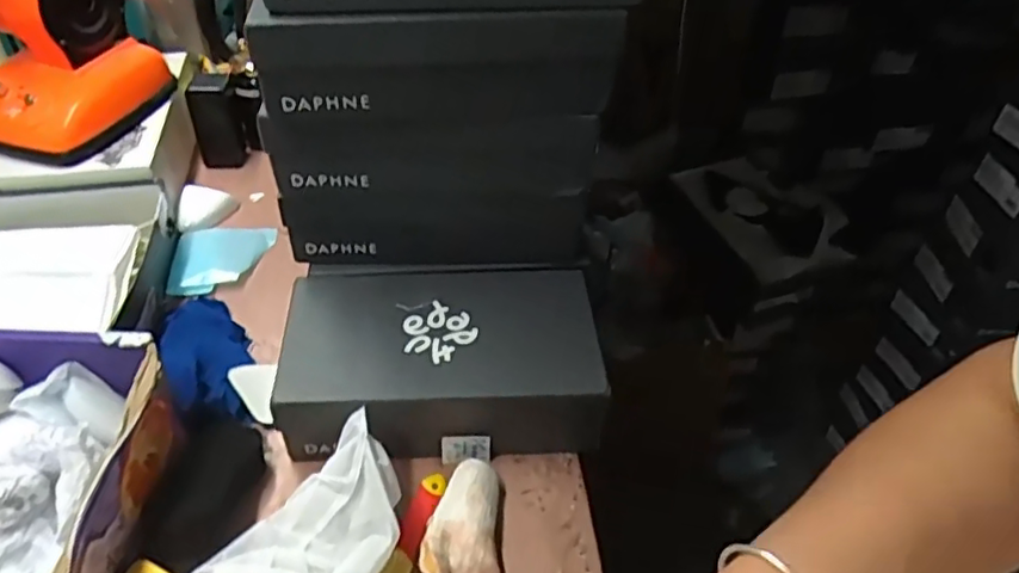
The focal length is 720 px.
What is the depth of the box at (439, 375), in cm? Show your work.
Opposite edges: (277, 366), (603, 360)
Actual size ≈ 32.1 cm
Size in pixels = sqrt((603 - 277)^2 + (366 - 360)^2) = 326 px
Depth = focal length * actual size / size in pixels = 720 * 32.1 / 326 = 70.9 cm
